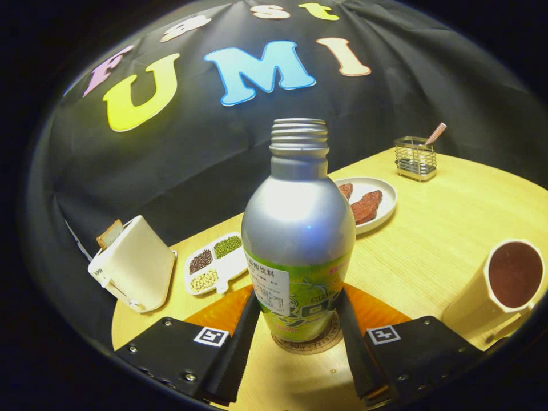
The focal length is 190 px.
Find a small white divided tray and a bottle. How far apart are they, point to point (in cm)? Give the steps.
Small white divided tray: at (216, 265), depth ~ 30.5 cm
Bottle: at (298, 228), depth ~ 7.7 cm
Gap in the image plane ~ 18.1 cm
Depth gap = 30.5 - 7.7 = 22.8 cm
Distance = sqrt(gap in the image plane**2 + depth gap**2) = sqrt(18.1**2 + 22.8**2) = 29.1 cm
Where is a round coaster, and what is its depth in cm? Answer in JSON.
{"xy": [309, 346], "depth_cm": 13.7}
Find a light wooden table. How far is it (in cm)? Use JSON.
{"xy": [442, 240], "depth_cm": 20.5}
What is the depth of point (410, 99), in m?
0.63
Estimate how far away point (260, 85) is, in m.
0.44
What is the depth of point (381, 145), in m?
0.68
